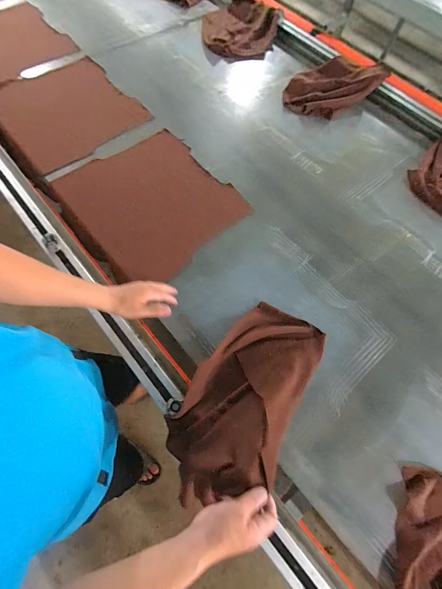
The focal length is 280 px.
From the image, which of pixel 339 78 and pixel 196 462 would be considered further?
pixel 339 78

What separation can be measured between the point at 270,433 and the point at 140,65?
1.421 metres

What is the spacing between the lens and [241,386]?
1.999 ft

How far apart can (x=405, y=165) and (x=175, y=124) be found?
2.570 feet

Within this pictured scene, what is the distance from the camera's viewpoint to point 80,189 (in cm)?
87.7

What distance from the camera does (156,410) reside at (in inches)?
50.97

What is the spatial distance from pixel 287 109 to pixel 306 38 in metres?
0.445

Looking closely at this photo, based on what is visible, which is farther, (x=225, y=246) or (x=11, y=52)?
(x=11, y=52)

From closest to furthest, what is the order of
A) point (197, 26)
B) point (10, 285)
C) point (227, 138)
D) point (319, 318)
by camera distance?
point (10, 285) < point (319, 318) < point (227, 138) < point (197, 26)

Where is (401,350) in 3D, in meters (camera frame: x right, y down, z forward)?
(0.429, 0.140, 0.712)

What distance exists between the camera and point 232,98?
1.133 meters

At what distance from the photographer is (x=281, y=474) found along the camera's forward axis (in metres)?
0.761

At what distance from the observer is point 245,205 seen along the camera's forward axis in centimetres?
86.3

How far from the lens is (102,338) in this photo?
1.427 metres

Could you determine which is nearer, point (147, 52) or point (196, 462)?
point (196, 462)

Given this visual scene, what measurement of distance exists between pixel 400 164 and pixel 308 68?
546 millimetres

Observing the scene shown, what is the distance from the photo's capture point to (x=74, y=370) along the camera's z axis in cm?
42.0

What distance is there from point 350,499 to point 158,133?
114.2 centimetres

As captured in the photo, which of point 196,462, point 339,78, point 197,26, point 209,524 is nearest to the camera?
point 209,524

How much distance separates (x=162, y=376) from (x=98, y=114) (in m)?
1.043

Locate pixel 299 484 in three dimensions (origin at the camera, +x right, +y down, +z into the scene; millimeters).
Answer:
(154, 383, 552)

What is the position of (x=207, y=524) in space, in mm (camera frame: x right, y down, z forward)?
(-20, 329, 377)

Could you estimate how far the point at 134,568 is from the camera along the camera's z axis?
328mm
